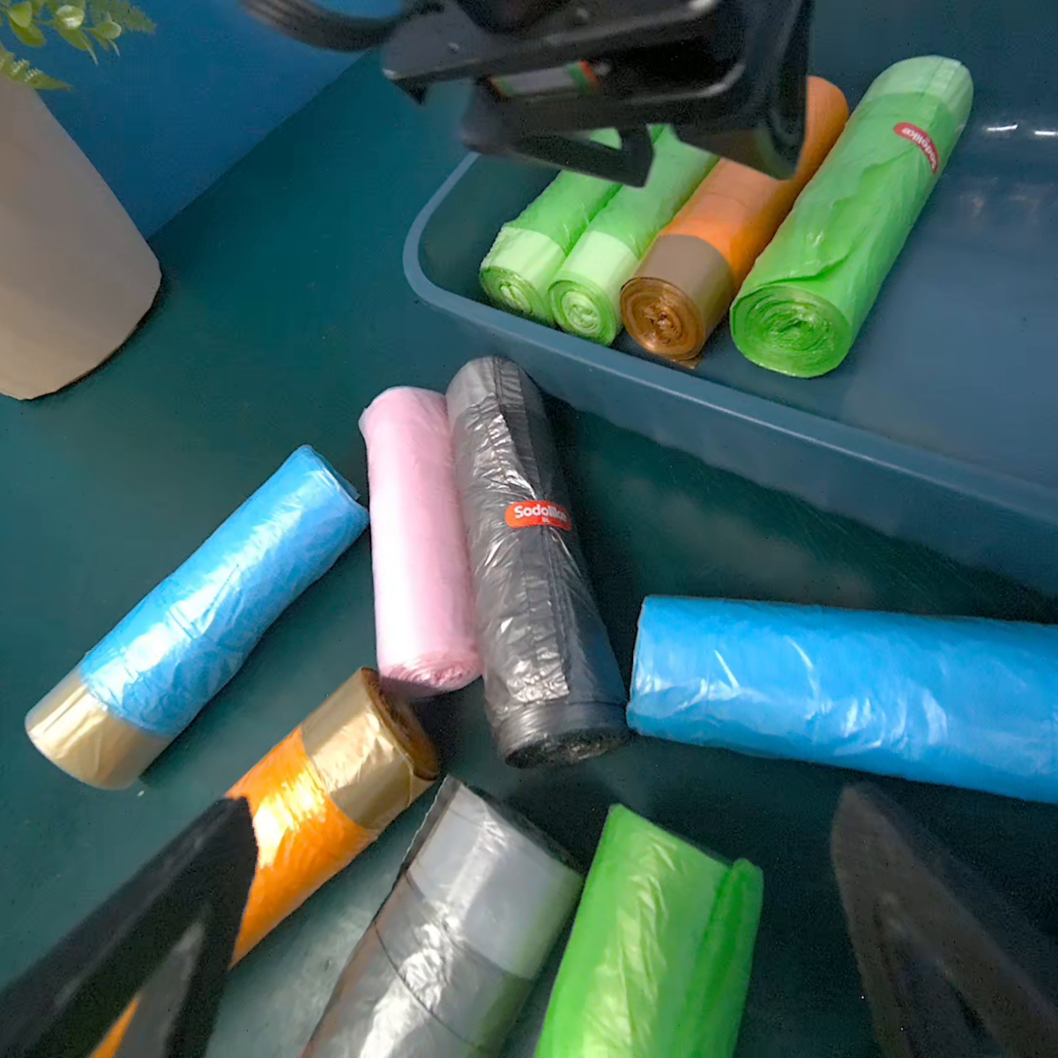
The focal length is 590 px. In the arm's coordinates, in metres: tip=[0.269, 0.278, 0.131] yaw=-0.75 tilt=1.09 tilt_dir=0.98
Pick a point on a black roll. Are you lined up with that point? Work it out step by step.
Black roll: pixel (530, 567)
Going straight down, the gripper lands at: (622, 891)
Offset right in the image ≈ -0.024 m
Offset up in the image ≈ 0.091 m
Image right, in the arm's axes = (cos(yaw), sin(yaw)) = (cos(-0.75), sin(-0.75)) = (0.732, -0.682)
Image up, in the arm's axes = (-sin(yaw), cos(yaw)) = (0.682, 0.732)
Move = offset right · image right + offset up · image up = -0.024 · (0.732, -0.682) + 0.091 · (0.682, 0.732) = (0.044, 0.083) m
New position = tip + move = (0.269, 0.278) + (0.044, 0.083) = (0.313, 0.361) m
Distance to move = √(0.044² + 0.083²) = 0.094 m
Lined up (within 0.02 m)? 0.094 ≥ 0.02, so no
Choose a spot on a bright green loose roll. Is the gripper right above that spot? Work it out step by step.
Bright green loose roll: pixel (642, 943)
Going straight down, the gripper lands at: (622, 891)
Offset right in the image ≈ 0.005 m
Offset up in the image ≈ -0.011 m
Image right, in the arm's axes = (cos(yaw), sin(yaw)) = (cos(-0.75), sin(-0.75)) = (0.732, -0.682)
Image up, in the arm's axes = (-sin(yaw), cos(yaw)) = (0.682, 0.732)
Move = offset right · image right + offset up · image up = 0.005 · (0.732, -0.682) + (-0.011) · (0.682, 0.732) = (-0.004, -0.011) m
New position = tip + move = (0.269, 0.278) + (-0.004, -0.011) = (0.265, 0.267) m
Distance to move = √((-0.004)² + (-0.011)²) = 0.012 m
Lined up (within 0.02 m)? 0.012 < 0.02, so yes
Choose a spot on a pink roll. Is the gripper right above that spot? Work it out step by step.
Pink roll: pixel (418, 540)
Going straight down, the gripper lands at: (622, 891)
Offset right in the image ≈ -0.073 m
Offset up in the image ≈ 0.115 m
Image right, in the arm's axes = (cos(yaw), sin(yaw)) = (cos(-0.75), sin(-0.75)) = (0.732, -0.682)
Image up, in the arm's axes = (-sin(yaw), cos(yaw)) = (0.682, 0.732)
Move = offset right · image right + offset up · image up = -0.073 · (0.732, -0.682) + 0.115 · (0.682, 0.732) = (0.025, 0.134) m
New position = tip + move = (0.269, 0.278) + (0.025, 0.134) = (0.294, 0.412) m
Distance to move = √(0.025² + 0.134²) = 0.136 m
Lined up (within 0.02 m)? 0.136 ≥ 0.02, so no
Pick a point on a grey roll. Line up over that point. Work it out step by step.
Grey roll: pixel (459, 925)
Going straight down, the gripper lands at: (622, 891)
Offset right in the image ≈ -0.045 m
Offset up in the image ≈ -0.008 m
Image right, in the arm's axes = (cos(yaw), sin(yaw)) = (cos(-0.75), sin(-0.75)) = (0.732, -0.682)
Image up, in the arm's axes = (-sin(yaw), cos(yaw)) = (0.682, 0.732)
Move = offset right · image right + offset up · image up = -0.045 · (0.732, -0.682) + (-0.008) · (0.682, 0.732) = (-0.038, 0.025) m
New position = tip + move = (0.269, 0.278) + (-0.038, 0.025) = (0.231, 0.303) m
Distance to move = √((-0.038)² + 0.025²) = 0.045 m
Lined up before moving (within 0.02 m)? 0.045 ≥ 0.02, so no
